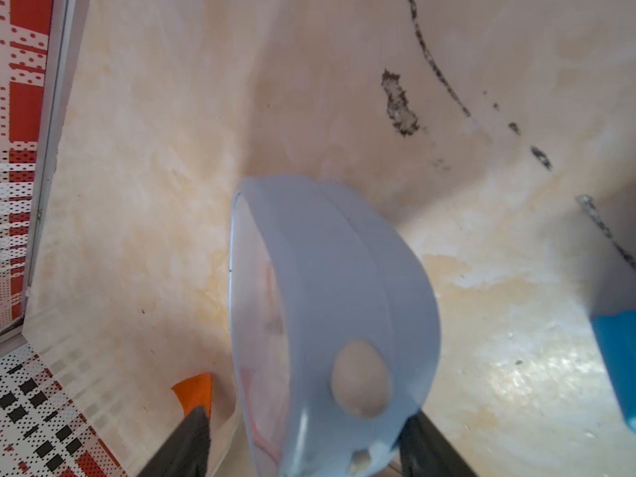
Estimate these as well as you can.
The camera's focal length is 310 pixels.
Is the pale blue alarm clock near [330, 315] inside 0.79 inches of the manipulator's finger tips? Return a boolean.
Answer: false
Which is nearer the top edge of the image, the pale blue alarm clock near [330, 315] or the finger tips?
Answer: the pale blue alarm clock near [330, 315]
